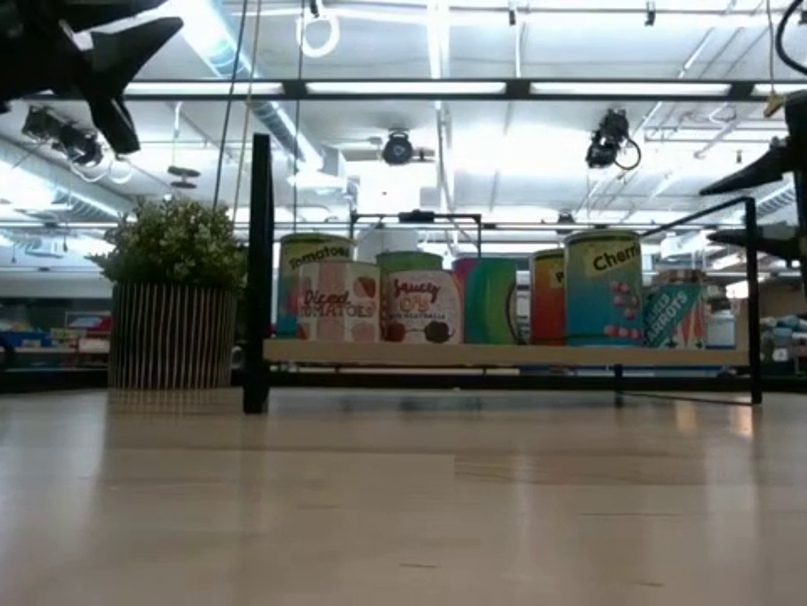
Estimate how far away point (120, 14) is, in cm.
39.2
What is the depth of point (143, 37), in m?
0.422
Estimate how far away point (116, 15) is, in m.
0.391
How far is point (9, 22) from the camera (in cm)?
37.1
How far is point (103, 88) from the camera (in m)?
0.423
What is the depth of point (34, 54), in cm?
37.8
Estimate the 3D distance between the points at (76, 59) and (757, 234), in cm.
59.1
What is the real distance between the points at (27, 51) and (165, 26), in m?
0.095
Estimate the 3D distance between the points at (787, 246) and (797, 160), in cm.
7.4
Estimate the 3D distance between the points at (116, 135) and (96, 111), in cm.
2.5
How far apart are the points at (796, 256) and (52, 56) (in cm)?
64.0
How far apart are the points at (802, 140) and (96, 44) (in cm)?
56.5
